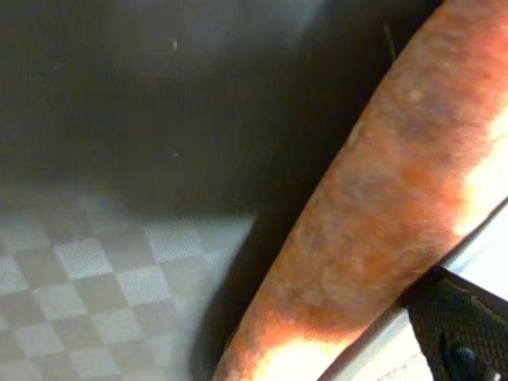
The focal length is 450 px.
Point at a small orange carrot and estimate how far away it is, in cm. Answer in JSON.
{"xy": [413, 189], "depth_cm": 8.0}
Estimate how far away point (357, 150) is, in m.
0.087
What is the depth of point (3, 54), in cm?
9.6
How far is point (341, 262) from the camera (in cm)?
9.0
